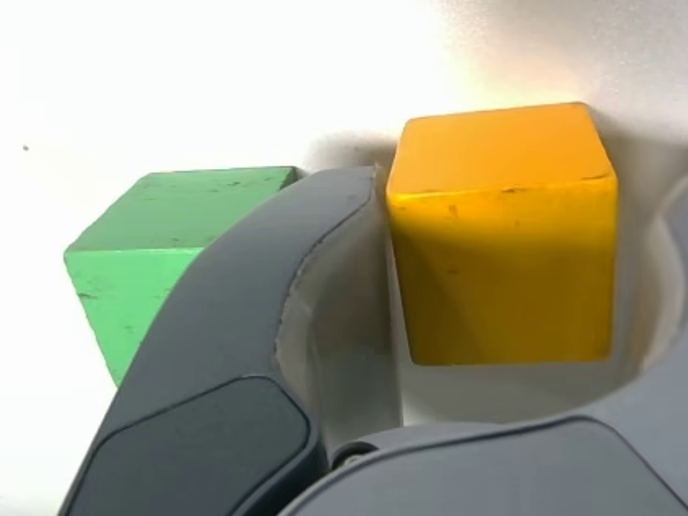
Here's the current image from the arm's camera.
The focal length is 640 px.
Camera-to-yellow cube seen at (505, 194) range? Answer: approximately 10.8 cm
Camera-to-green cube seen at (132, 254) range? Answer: approximately 12.6 cm
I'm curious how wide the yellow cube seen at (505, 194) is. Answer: approximately 3.8 cm
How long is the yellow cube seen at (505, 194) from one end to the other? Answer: approximately 5.4 cm
